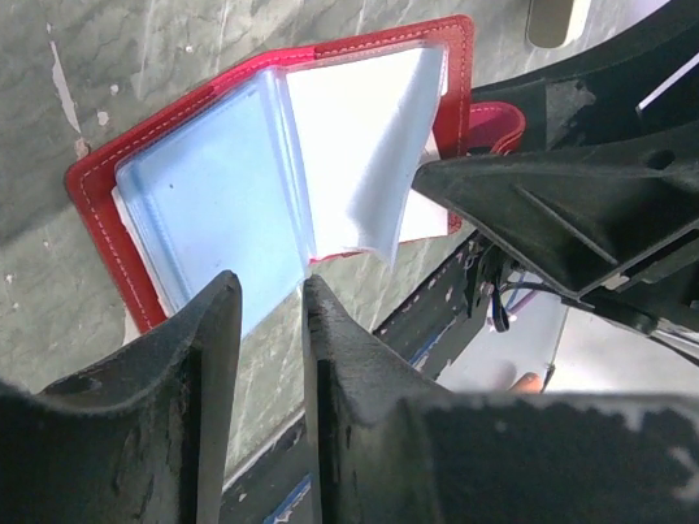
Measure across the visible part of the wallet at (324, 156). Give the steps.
Actual span ≈ 14.3 cm
Endpoints: (106, 266), (469, 85)
Apparent span = √((469 − 106)² + (266 − 85)²) = 406 px
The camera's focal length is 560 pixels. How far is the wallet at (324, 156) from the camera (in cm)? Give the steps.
Depth = focal length × actual span / apparent span = 560 × 14.3 / 406 = 19.7 cm
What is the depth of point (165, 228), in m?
0.178
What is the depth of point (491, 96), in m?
0.227
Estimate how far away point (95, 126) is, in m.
0.161
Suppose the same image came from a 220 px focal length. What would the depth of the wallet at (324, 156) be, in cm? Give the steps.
Depth = focal length × actual span / apparent span = 220 × 14.3 / 406 = 7.7 cm
